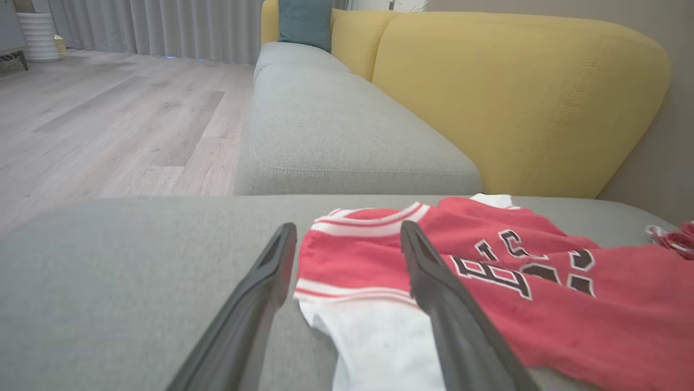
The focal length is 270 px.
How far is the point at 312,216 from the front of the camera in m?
0.319

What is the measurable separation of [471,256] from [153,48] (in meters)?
3.837

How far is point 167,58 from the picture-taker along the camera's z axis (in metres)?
2.760

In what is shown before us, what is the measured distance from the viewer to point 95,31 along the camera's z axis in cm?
258.1

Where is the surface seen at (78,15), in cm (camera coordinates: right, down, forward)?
(-272.5, -195.1, 247.4)

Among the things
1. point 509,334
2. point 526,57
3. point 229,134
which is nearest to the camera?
point 509,334

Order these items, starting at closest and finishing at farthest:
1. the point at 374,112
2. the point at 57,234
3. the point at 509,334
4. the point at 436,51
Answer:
the point at 509,334 → the point at 57,234 → the point at 374,112 → the point at 436,51

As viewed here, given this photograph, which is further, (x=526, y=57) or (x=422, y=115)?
(x=422, y=115)

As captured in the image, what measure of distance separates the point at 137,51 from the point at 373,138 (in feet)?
11.646

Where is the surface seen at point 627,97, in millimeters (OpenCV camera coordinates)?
(564, -221, 500)

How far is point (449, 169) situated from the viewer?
0.597 metres

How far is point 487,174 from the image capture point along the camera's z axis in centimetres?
67.4

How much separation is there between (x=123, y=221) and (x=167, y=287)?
0.401 feet

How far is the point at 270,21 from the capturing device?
223.1cm

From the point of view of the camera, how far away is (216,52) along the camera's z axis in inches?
116.94

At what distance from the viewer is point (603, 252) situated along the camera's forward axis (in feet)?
0.889

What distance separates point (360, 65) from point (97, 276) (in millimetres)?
1658

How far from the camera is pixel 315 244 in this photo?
9.87 inches

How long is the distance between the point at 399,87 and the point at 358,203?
0.945m

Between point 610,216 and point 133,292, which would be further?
point 610,216

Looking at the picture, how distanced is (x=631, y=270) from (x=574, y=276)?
77mm

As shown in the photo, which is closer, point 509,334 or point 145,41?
point 509,334

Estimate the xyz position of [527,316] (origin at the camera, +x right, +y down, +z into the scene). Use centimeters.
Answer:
(15.2, 9.2, 21.8)
